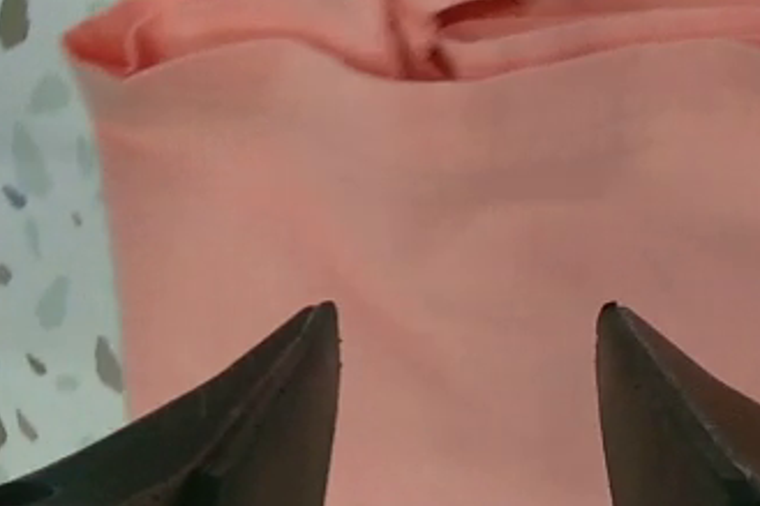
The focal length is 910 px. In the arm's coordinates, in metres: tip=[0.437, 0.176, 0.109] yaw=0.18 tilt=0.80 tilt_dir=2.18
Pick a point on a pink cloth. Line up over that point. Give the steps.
Pink cloth: pixel (375, 91)
Going straight down, the gripper lands at: (609, 236)
Error right in the picture ≈ -0.059 m
Error up in the picture ≈ 0.036 m
Picture right, in the arm's axes = (cos(yaw), sin(yaw)) = (cos(0.18), sin(0.18)) = (0.984, 0.179)
Picture up, in the arm's axes = (-sin(yaw), cos(yaw)) = (-0.179, 0.984)
Move = error right × picture right + error up × picture up = -0.059 × (0.984, 0.179) + 0.036 × (-0.179, 0.984) = (-0.065, 0.025) m
New position = tip + move = (0.437, 0.176) + (-0.065, 0.025) = (0.372, 0.201) m
Length of the move = √((-0.065)² + 0.025²) = 0.070 m
Already lined up (within 0.02 m)? 0.070 ≥ 0.02, so no
